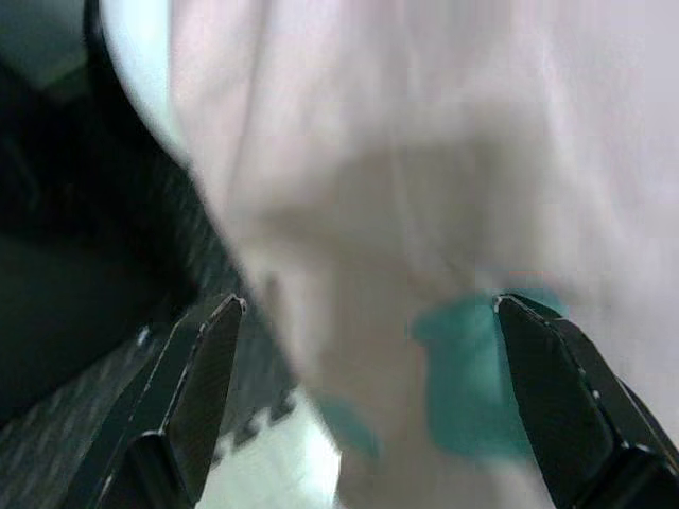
The distance between the camera and the spot at pixel column 572, row 459 comes out to 7.5 centimetres.
The distance between the lens and the spot at pixel column 155, row 413 is 6.9 centimetres.
Looking at the spot at pixel column 196, row 444 and the spot at pixel column 468, row 294, the camera sits closer to the spot at pixel column 196, row 444.
The Euclidean distance from the spot at pixel column 608, row 395 to the spot at pixel column 584, row 338 measures 1.3 centimetres.
From the viewpoint of this photo, the spot at pixel column 183, row 418 is 7.2 centimetres away.
The distance separating the spot at pixel column 155, row 413 and the spot at pixel column 572, row 459 is roughly 7.1 centimetres.
The straight-line distance between the spot at pixel column 196, row 444 and the spot at pixel column 183, row 418 is 0.8 centimetres.
The camera is separated from the spot at pixel column 584, row 338 by 8.4 centimetres.
